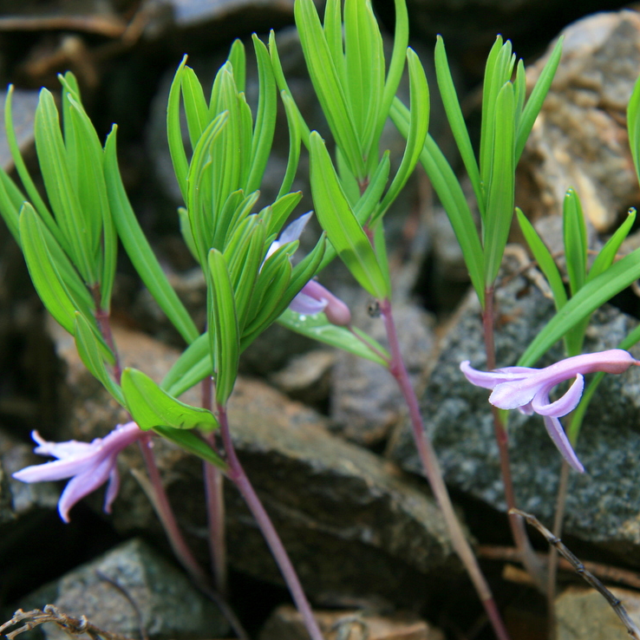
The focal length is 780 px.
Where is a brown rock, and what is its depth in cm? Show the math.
Pixel: (592, 116)
Opposite edges: (558, 212), (623, 9)
Size in pixels = sqrt((623 - 558)^2 + (212 - 9)^2) = 213 px
True size ≈ 5.3 cm
Distance from the camera = focal length * true size / size in pixels = 780 * 5.3 / 213 = 19.4 cm
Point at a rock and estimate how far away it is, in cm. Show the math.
Pixel: (291, 480)
Opposite edges: (68, 385), (462, 573)
Size in pixels = sqrt((462 - 68)^2 + (573 - 385)^2) = 437 px
True size ≈ 9.8 cm
Distance from the camera = focal length * true size / size in pixels = 780 * 9.8 / 437 = 17.5 cm
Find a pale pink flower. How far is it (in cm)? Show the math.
Pixel: (81, 466)
Opposite edges: (19, 480), (143, 433)
Size in pixels = sqrt((143 - 19)^2 + (480 - 433)^2) = 133 px
True size ≈ 2.4 cm
Distance from the camera = focal length * true size / size in pixels = 780 * 2.4 / 133 = 14.1 cm
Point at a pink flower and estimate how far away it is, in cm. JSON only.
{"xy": [543, 382], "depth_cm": 12.7}
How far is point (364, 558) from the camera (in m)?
0.176
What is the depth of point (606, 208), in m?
0.189
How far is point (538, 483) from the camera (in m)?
0.169
